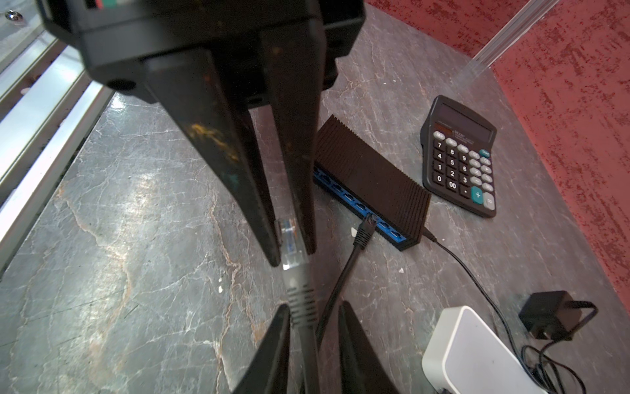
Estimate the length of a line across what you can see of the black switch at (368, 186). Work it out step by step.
True size ≈ 7.1 cm
Opposite edges: (349, 210), (389, 161)
Size in pixels = √((389 − 349)² + (210 − 161)²) = 63 px
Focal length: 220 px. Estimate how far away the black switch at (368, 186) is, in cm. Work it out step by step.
Depth = focal length × true size / size in pixels = 220 × 7.1 / 63 = 24.8 cm
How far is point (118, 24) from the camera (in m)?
0.060
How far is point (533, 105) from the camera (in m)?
0.525
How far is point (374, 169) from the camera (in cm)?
23.6
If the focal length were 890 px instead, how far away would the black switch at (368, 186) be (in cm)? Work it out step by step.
Depth = focal length × true size / size in pixels = 890 × 7.1 / 63 = 100.3 cm
